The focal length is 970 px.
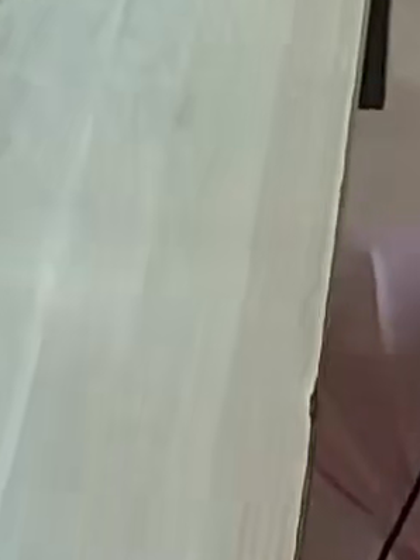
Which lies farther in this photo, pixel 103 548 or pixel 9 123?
pixel 9 123

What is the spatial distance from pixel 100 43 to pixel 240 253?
0.10m

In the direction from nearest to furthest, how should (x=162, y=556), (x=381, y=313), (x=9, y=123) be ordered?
(x=162, y=556) < (x=9, y=123) < (x=381, y=313)

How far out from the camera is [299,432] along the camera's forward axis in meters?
0.28

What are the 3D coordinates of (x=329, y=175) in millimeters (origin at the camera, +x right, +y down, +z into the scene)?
(38, -33, 310)

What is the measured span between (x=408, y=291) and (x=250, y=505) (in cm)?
26.6

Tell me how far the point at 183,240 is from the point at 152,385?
0.05 meters

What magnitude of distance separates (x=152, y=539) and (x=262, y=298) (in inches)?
3.02

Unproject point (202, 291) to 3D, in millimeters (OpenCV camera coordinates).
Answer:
(-2, 3, 295)

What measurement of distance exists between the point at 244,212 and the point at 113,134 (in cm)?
5.4

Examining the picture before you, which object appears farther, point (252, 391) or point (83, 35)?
point (83, 35)

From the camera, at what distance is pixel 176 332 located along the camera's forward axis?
289mm

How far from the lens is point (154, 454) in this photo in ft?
0.90

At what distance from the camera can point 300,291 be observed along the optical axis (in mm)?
291

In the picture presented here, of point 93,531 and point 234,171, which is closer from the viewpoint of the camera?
point 93,531

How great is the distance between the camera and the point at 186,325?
0.29 meters

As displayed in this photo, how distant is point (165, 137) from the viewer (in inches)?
12.82

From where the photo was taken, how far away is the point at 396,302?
50.9 cm

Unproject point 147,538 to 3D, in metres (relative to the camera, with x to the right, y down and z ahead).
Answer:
(-0.017, 0.071, 0.266)

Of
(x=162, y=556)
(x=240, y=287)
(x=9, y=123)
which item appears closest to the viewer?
(x=162, y=556)

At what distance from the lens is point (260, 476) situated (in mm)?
272

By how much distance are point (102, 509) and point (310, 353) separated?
7.4cm

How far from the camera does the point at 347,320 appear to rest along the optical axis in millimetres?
506
